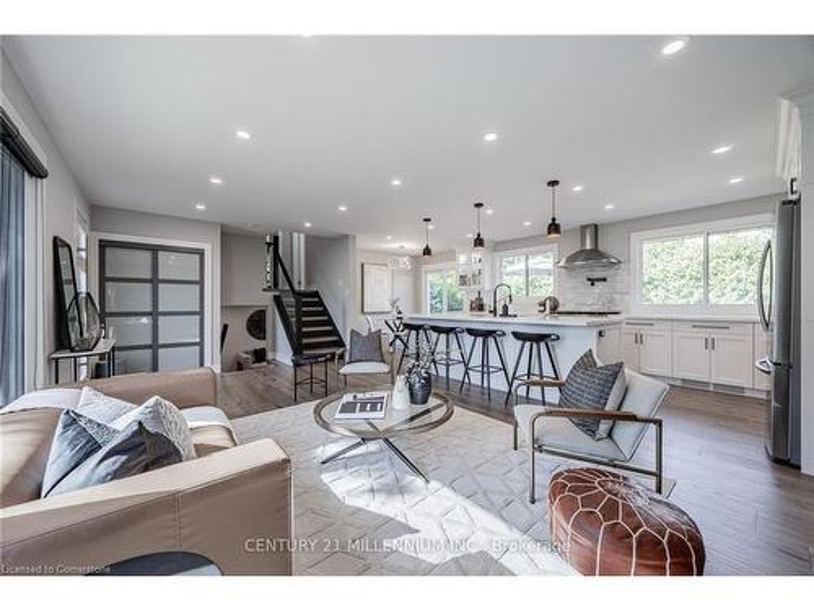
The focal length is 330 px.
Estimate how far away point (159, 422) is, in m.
1.31
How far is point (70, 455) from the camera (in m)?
1.10
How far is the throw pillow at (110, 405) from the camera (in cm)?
155.9
